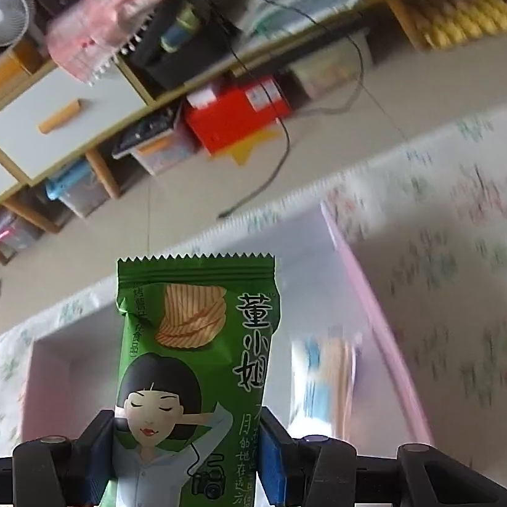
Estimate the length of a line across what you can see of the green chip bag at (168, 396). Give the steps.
Real size: about 3.6 cm
Edges: (117, 393), (261, 404)
Size in the image = sqrt((261 - 117)^2 + (404 - 393)^2) = 144 px
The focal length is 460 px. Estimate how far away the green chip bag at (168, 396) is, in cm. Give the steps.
Distance from the camera = focal length * real size / size in the image = 460 * 3.6 / 144 = 11.5 cm
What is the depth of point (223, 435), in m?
0.109
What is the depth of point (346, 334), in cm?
26.5
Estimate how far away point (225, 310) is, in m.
0.111
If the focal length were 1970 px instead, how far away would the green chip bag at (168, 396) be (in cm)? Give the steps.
Distance from the camera = focal length * real size / size in the image = 1970 * 3.6 / 144 = 49.2 cm
